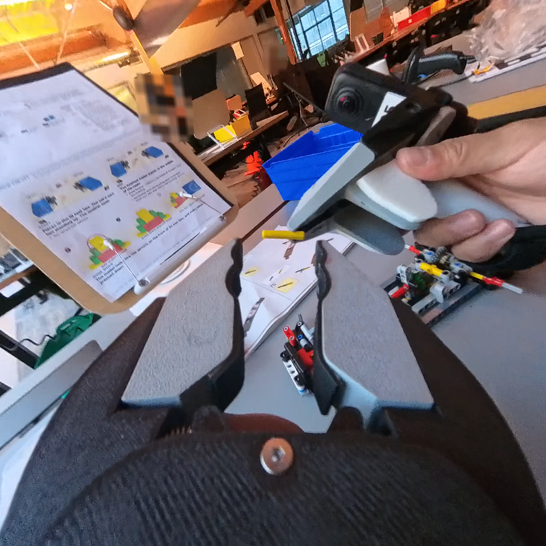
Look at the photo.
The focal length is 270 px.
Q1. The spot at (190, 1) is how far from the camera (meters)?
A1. Around 4.615 m

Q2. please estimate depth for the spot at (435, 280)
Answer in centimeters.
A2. Around 27.4 cm

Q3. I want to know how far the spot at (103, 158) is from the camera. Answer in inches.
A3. Around 19.0 in

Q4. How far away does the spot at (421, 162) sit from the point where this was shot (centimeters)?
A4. Around 14.9 cm

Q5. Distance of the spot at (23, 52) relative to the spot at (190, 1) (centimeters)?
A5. Around 319.4 cm

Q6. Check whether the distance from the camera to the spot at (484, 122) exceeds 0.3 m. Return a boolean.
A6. True

